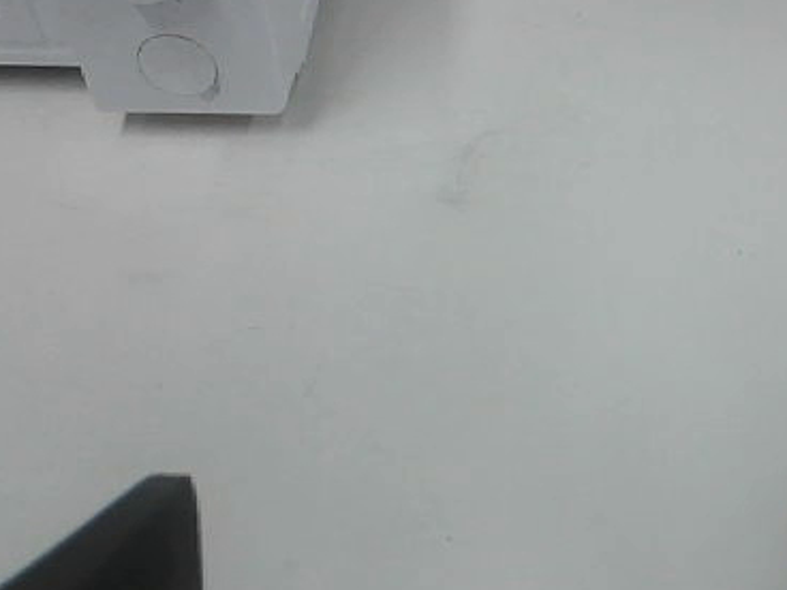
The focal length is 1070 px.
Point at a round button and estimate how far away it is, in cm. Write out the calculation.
Location: (174, 65)
Edges: (140, 65), (217, 65)
Span in the image = 217 - 140 = 77 px
Real span ~ 3.6 cm
Distance from the camera = focal length * real span / span in the image = 1070 * 3.6 / 77 = 50.0 cm
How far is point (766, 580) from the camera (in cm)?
37.0
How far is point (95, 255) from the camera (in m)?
0.479
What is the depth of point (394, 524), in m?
0.386
